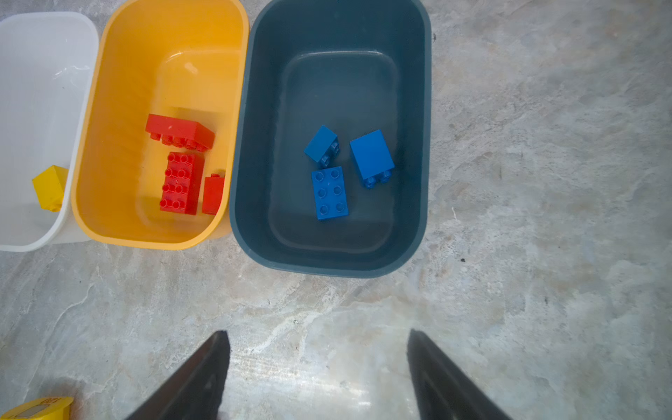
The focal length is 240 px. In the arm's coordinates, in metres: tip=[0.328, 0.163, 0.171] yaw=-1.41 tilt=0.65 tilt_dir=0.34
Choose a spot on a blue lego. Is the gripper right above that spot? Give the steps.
Blue lego: at (327, 178)
Spot straight below the gripper: (338, 287)
Gap right in the image: about -0.009 m
Gap up in the image: about 0.104 m
Image right, in the arm's axes = (cos(yaw), sin(yaw)) = (cos(-1.41), sin(-1.41)) = (0.160, -0.987)
Image up, in the arm's axes = (-sin(yaw), cos(yaw)) = (0.987, 0.160)
Move = gap right * image right + gap up * image up = -0.009 * (0.160, -0.987) + 0.104 * (0.987, 0.160) = (0.101, 0.026) m
Target = tip + move = (0.328, 0.163) + (0.101, 0.026) = (0.429, 0.189) m
Length of the move = sqrt(0.101^2 + 0.026^2) = 0.104 m
Lined up (within 0.02 m)? 0.104 >= 0.02, so no
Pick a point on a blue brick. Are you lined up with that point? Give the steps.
Blue brick: at (323, 149)
Spot straight below the gripper: (338, 287)
Gap right in the image: about -0.011 m
Gap up in the image: about 0.127 m
Image right, in the arm's axes = (cos(yaw), sin(yaw)) = (cos(-1.41), sin(-1.41)) = (0.160, -0.987)
Image up, in the arm's axes = (-sin(yaw), cos(yaw)) = (0.987, 0.160)
Move = gap right * image right + gap up * image up = -0.011 * (0.160, -0.987) + 0.127 * (0.987, 0.160) = (0.124, 0.031) m
Target = tip + move = (0.328, 0.163) + (0.124, 0.031) = (0.452, 0.194) m
Length of the move = sqrt(0.124^2 + 0.031^2) = 0.128 m
Lined up (within 0.02 m)? 0.128 >= 0.02, so no
